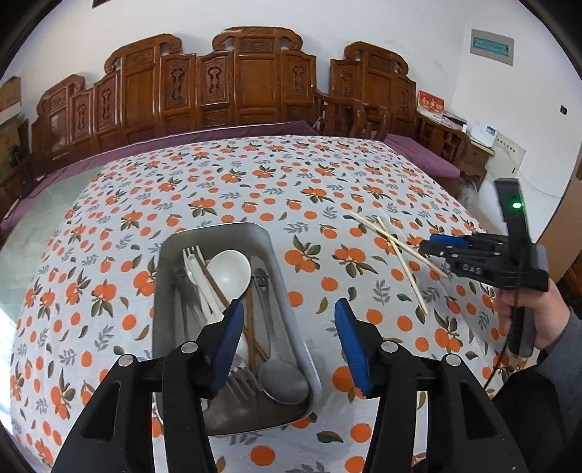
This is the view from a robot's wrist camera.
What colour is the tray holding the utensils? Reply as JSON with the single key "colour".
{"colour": "grey"}
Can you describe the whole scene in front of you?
I'm looking over a table covered with a white cloth patterned with orange flowers and grey leaves, with a divided tray of spoons and other utensils near me and a few slender sticks or utensils lying to the right. A person's hand holds a black gripper-like device on the right side, and black gripper fingers show at the bottom of my view. Carved wooden seating with purple cushions stands behind the table against white walls.
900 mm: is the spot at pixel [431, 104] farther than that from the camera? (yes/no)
Yes.
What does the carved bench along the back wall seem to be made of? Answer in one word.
Wood
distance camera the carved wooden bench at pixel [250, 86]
About 1074 mm.
